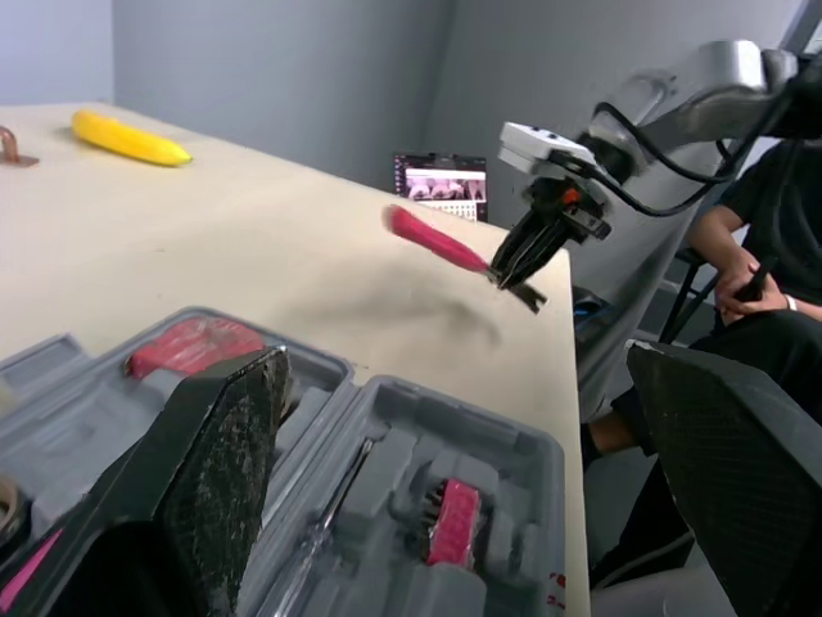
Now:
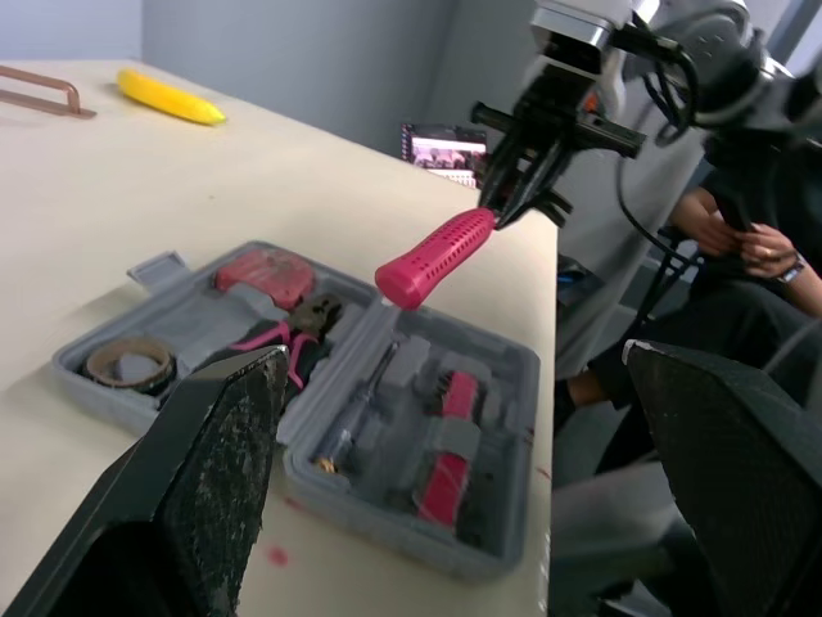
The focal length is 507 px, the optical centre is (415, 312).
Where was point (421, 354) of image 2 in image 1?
[403, 457]
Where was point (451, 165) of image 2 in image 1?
[449, 195]
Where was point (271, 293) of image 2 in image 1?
hidden
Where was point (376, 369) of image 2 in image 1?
[337, 489]
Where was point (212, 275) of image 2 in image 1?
[124, 361]
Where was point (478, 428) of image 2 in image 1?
[482, 582]
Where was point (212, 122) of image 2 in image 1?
[176, 163]
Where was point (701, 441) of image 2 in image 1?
on the gripper
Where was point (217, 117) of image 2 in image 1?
[182, 157]
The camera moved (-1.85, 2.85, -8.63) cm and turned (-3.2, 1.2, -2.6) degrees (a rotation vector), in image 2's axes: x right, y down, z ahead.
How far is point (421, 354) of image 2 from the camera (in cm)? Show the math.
Same point in image 1: (403, 457)
Lens distortion: small
Corrected for the turn = (403, 457) rotated by (3.2, -1.2, 2.6) degrees = (387, 426)
Parallax in y = 426 - 354 = 72 px
Pixels from centre = 426 - 312 = 114 px
Depth = (focal length · move down - pixels from centre · move ahead) / parallax = (507 · 2.85 - 114 · (-8.63)) / 72 = (1444.95 - (-983.82)) / 72 = 2428.77 / 72 = 33.7 cm
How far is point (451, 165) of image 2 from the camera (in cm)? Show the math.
Same point in image 1: (449, 195)
Lens distortion: small
Corrected for the turn = (449, 195) rotated by (3.2, -1.2, 2.6) degrees = (445, 166)
Parallax in x = 445 - 451 = -6 px, too small to triangulate
Depth ≈ 109.2 cm
